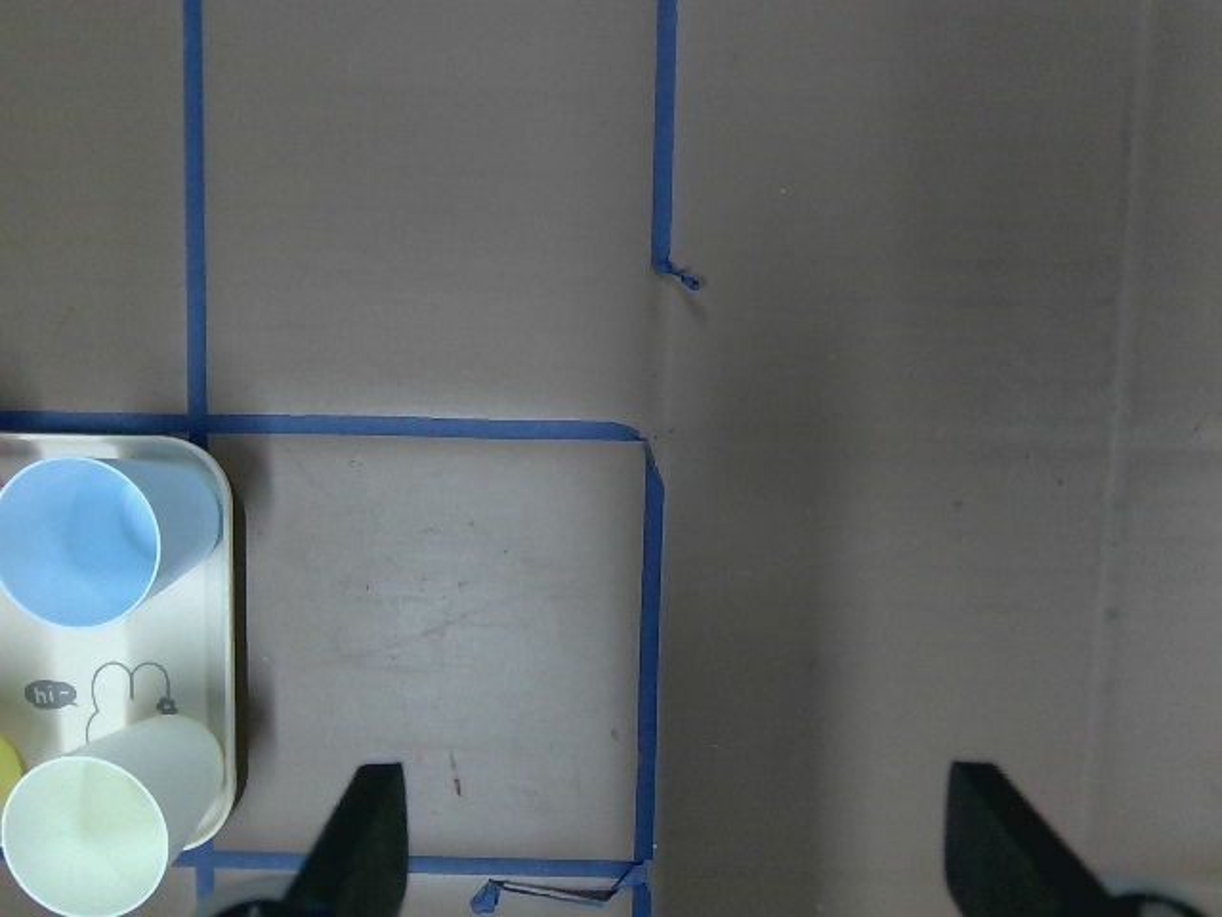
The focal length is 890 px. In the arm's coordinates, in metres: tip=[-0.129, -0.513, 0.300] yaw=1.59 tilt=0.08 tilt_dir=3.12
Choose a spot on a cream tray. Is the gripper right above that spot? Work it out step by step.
Cream tray: pixel (216, 633)
Going straight down, the gripper lands at: (642, 549)
Offset right in the image: about -0.228 m
Offset up in the image: about -0.042 m
Image right, in the arm's axes = (cos(yaw), sin(yaw)) = (cos(1.59), sin(1.59)) = (-0.019, 1.000)
Image up, in the arm's axes = (-sin(yaw), cos(yaw)) = (-1.000, -0.019)
Move = offset right * image right + offset up * image up = -0.228 * (-0.019, 1.000) + (-0.042) * (-1.000, -0.019) = (0.046, -0.227) m
Goal = tip + move = (-0.129, -0.513) + (0.046, -0.227) = (-0.083, -0.740) m
Length of the move = sqrt(0.046^2 + (-0.227)^2) = 0.232 m
Lined up (within 0.02 m)? 0.232 >= 0.02, so no
